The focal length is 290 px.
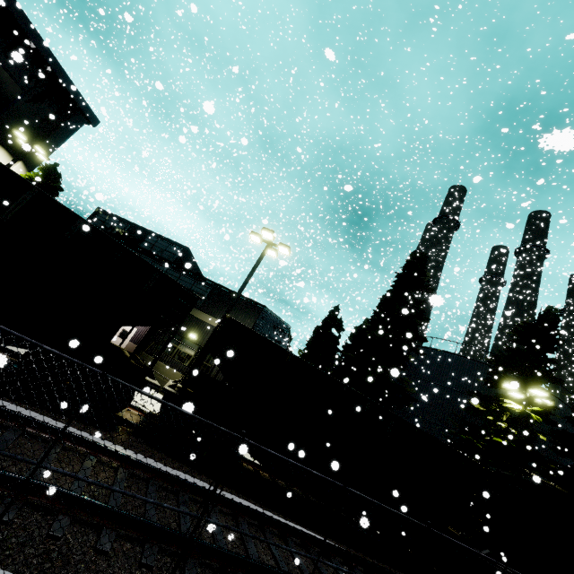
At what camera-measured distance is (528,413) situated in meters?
16.8

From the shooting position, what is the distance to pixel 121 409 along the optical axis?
8.37m

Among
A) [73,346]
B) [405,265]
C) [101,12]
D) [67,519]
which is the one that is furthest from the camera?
[405,265]

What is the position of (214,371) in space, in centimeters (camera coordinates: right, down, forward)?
(-446, 524, 1773)

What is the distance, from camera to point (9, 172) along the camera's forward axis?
692 cm

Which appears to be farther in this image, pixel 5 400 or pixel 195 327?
pixel 195 327

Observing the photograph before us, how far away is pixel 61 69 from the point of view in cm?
2105

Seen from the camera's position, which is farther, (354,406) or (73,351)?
(354,406)

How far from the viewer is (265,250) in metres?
15.7

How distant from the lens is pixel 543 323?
18.4 m

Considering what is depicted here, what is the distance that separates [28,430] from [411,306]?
23.9m

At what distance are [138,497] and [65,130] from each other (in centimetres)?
2975

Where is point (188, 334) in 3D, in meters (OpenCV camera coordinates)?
(-6.44, 3.15, 18.81)

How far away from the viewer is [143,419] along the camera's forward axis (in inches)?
399

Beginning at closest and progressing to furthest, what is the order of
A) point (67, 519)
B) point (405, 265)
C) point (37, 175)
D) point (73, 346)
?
point (67, 519), point (73, 346), point (37, 175), point (405, 265)

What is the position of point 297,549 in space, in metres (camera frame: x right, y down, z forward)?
(0.25, 6.35, 6.95)

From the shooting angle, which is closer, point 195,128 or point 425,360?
point 195,128

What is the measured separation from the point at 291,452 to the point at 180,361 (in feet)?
36.7

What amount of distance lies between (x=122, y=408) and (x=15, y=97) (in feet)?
82.6

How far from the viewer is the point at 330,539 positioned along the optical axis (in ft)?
29.8

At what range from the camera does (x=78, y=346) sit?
7582 millimetres

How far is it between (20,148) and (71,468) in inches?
1050

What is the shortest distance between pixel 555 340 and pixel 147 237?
31976 millimetres
